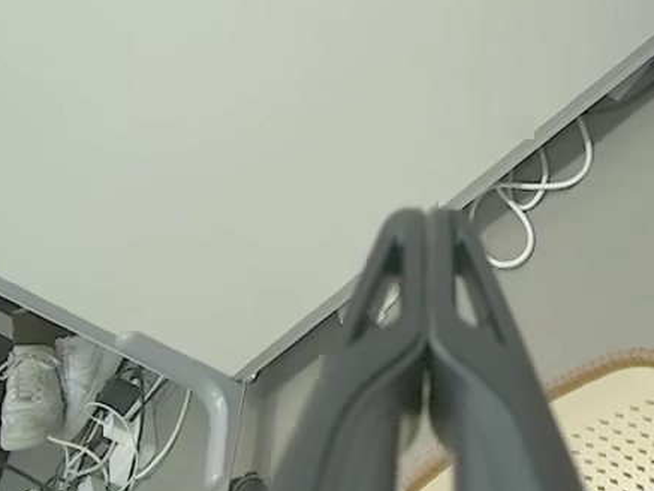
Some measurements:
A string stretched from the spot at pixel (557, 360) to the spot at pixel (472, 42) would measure 335 mm.
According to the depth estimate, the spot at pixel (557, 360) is 714 mm from the camera.
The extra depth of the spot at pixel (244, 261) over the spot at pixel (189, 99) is 151 mm.
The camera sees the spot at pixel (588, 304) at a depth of 719 mm.
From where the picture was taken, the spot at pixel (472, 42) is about 730 mm away.
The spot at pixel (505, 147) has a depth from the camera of 816 mm.
